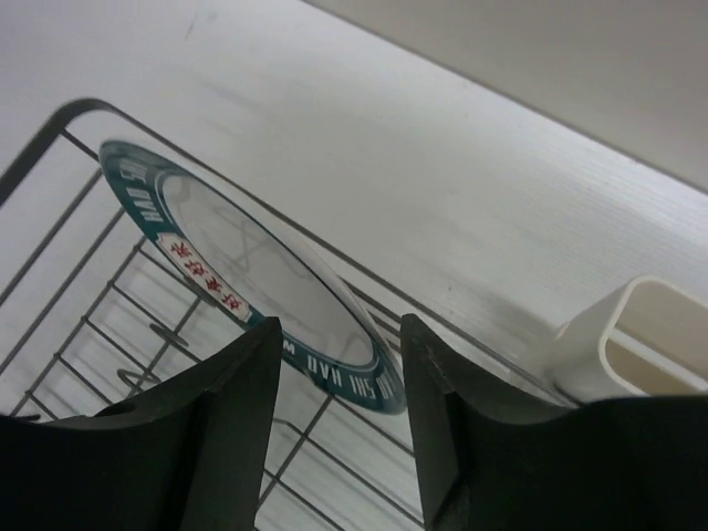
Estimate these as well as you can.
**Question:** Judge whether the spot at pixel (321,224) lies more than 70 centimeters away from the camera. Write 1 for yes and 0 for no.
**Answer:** 0

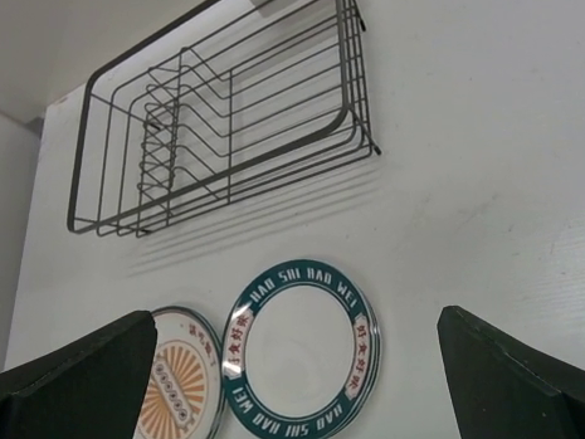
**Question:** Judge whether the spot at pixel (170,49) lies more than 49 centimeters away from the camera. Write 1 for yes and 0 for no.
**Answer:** 1

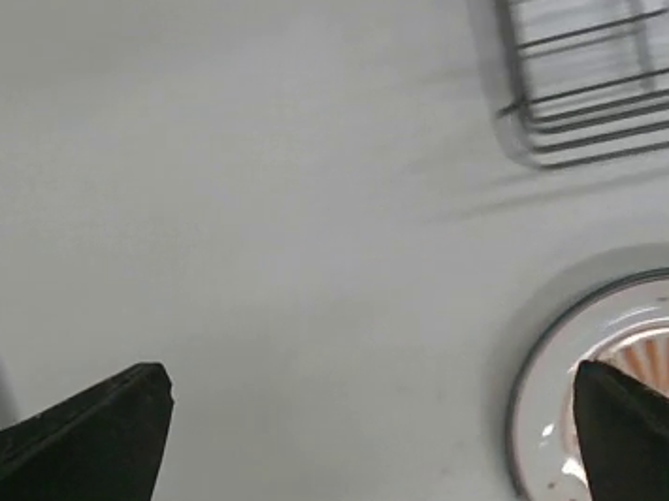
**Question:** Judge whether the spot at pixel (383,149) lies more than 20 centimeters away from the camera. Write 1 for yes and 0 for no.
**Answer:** 1

